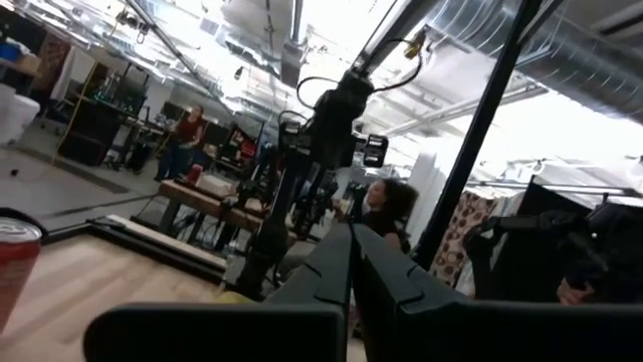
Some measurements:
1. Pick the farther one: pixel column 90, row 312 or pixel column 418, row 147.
Pixel column 418, row 147.
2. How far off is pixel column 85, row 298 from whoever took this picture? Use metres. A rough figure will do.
Approx. 0.5m.
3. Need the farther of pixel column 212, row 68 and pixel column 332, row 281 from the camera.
Pixel column 212, row 68.
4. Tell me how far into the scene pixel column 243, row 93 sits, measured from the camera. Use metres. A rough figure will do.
Approx. 5.4m.
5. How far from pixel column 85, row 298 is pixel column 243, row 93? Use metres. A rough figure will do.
Approx. 5.3m.
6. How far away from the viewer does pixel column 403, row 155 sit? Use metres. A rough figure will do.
Approx. 5.4m.
